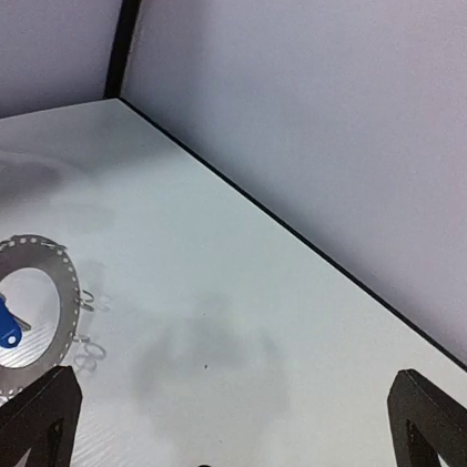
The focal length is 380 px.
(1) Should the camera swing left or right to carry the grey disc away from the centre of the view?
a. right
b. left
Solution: a. right
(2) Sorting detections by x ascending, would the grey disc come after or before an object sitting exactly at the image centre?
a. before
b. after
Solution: a. before
